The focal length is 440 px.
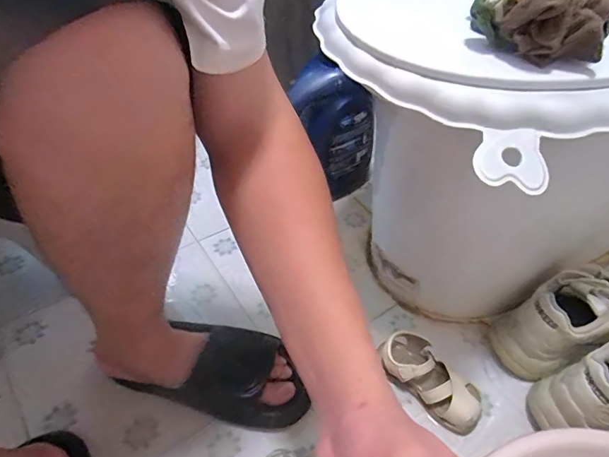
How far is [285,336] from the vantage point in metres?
0.32

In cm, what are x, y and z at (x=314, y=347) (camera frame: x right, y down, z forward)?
(0.8, 8.1, 29.6)

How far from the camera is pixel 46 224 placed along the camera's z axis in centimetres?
30.2

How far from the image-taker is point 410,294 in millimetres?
672

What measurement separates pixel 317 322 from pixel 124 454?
15.60 inches

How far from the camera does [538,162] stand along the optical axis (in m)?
0.33

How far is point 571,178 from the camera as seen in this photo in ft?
4.10

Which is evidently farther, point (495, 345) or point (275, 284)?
point (495, 345)

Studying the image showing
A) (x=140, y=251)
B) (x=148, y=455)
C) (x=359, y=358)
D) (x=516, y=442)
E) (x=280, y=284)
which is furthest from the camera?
(x=148, y=455)

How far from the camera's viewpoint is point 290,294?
1.030 ft

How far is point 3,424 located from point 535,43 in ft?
2.40

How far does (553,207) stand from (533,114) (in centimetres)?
119.3

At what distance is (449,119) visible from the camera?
34.4cm

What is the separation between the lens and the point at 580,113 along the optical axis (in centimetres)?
33.0

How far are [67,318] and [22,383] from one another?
3.81 inches

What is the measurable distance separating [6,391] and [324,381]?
537 mm

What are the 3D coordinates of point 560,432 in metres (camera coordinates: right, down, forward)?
(0.270, 0.215, 0.427)

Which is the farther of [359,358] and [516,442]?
[516,442]

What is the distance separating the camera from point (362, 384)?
0.898 ft

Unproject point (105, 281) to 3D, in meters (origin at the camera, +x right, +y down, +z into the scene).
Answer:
(-0.164, 0.045, 0.385)

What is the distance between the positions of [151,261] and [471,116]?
0.30 meters

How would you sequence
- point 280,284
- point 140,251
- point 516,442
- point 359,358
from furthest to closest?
point 516,442, point 140,251, point 280,284, point 359,358
